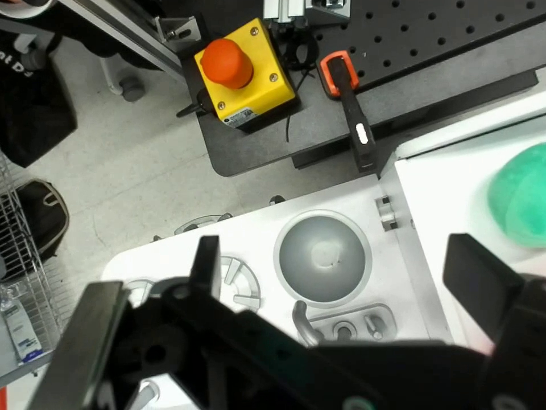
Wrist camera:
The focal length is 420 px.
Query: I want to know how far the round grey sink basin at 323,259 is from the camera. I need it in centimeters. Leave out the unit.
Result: 74
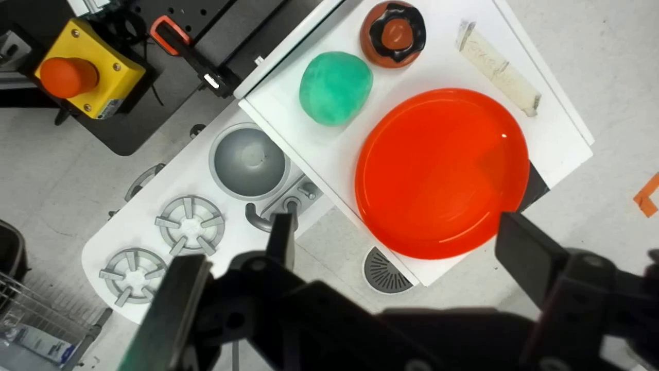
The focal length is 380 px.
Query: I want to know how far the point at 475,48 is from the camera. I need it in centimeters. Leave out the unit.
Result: 37
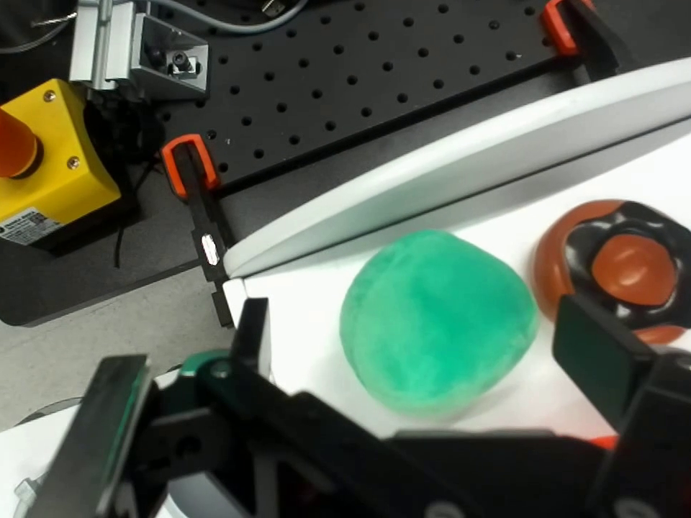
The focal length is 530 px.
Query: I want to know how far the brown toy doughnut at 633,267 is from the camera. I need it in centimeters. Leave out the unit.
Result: 20
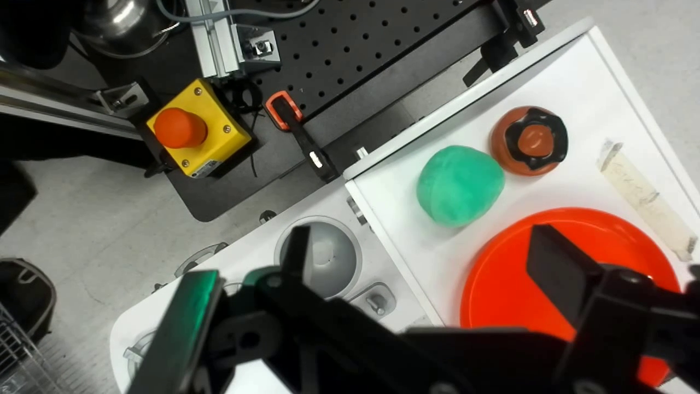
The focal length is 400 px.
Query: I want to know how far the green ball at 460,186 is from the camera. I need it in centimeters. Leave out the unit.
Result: 30
